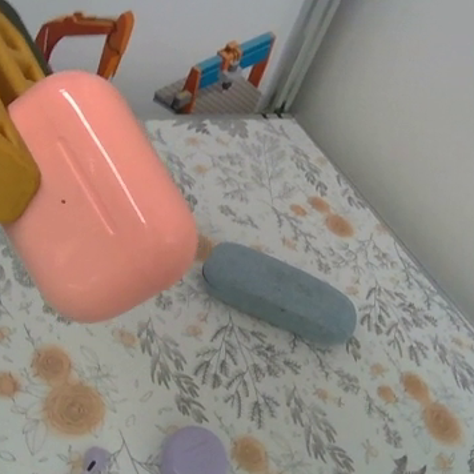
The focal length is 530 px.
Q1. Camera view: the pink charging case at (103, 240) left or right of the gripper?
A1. left

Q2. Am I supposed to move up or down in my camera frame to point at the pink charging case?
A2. up

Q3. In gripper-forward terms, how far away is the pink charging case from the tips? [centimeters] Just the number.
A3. 4.3

